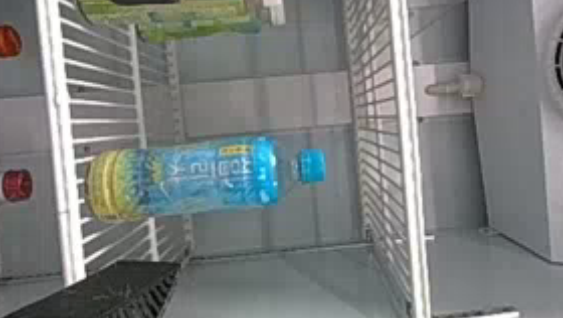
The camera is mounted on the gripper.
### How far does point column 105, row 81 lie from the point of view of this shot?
About 0.696 metres from the camera.

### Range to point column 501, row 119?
Depth: 0.582 metres.

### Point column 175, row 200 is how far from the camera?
Point column 175, row 200 sits about 0.401 metres away.

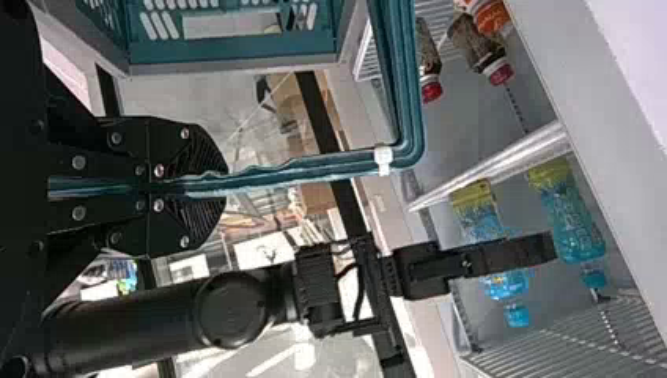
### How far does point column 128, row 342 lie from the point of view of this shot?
About 0.322 metres from the camera.

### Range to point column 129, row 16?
Depth: 0.361 metres.

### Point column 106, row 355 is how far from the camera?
Point column 106, row 355 sits about 0.322 metres away.

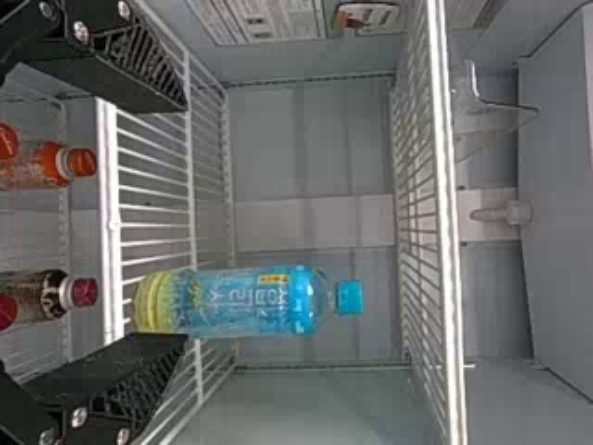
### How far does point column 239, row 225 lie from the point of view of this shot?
About 0.683 metres from the camera.

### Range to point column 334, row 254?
Depth: 0.671 metres.

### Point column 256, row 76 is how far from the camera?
Point column 256, row 76 sits about 0.640 metres away.

